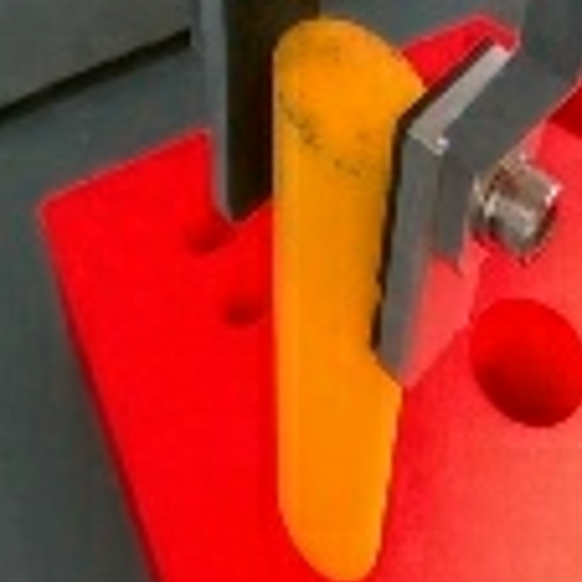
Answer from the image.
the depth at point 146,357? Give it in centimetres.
Around 23.6 cm
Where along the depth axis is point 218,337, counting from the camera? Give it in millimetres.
Around 241 mm
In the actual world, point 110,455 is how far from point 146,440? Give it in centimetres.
Around 5.8 cm
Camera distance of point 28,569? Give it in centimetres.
Around 25.4 cm
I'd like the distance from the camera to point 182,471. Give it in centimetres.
Around 21.8 cm
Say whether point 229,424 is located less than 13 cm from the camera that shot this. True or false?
False
